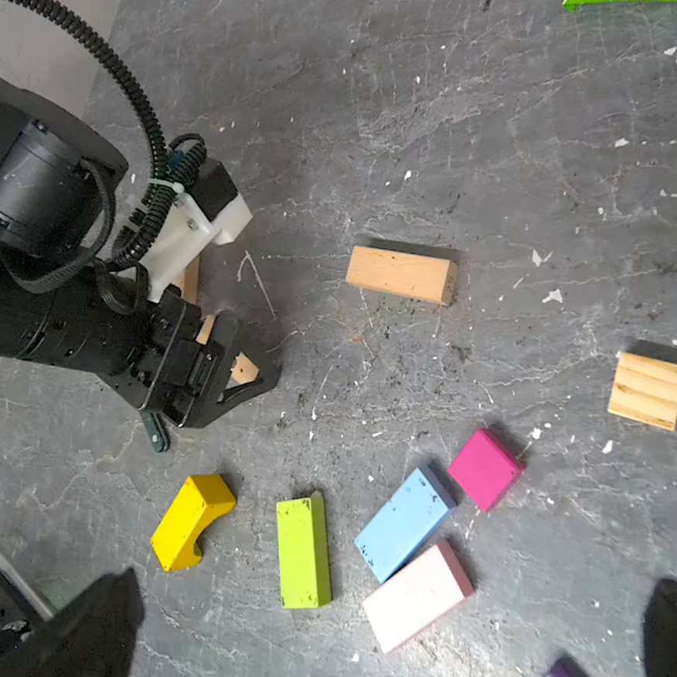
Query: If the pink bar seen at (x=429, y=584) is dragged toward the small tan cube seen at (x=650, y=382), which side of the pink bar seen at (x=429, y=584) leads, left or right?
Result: right
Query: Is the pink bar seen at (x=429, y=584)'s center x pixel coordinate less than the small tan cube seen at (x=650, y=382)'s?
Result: yes
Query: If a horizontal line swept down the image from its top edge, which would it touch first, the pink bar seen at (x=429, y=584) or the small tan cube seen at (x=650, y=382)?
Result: the small tan cube
